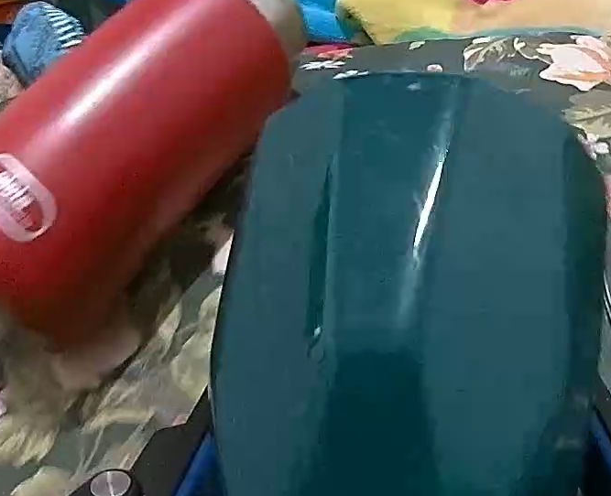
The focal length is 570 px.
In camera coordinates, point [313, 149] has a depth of 8.6 cm.
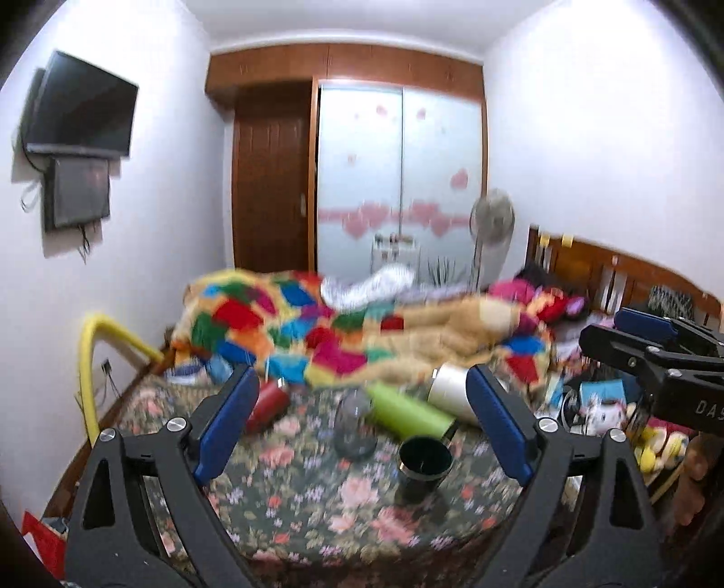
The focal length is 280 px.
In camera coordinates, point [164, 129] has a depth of 128.5 cm.
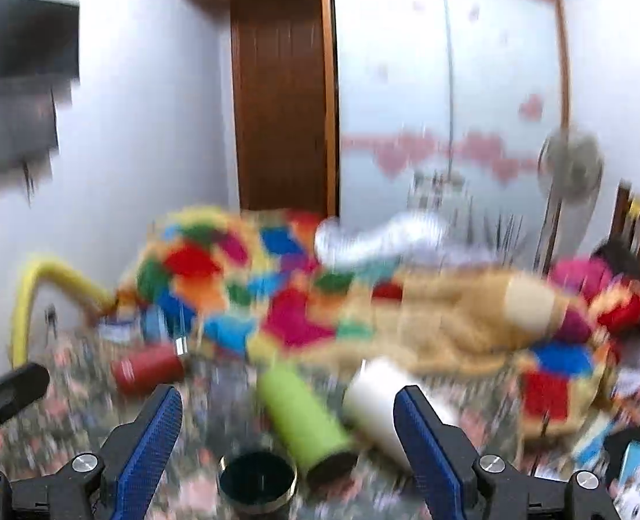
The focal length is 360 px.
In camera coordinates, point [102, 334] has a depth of 78.4 cm.
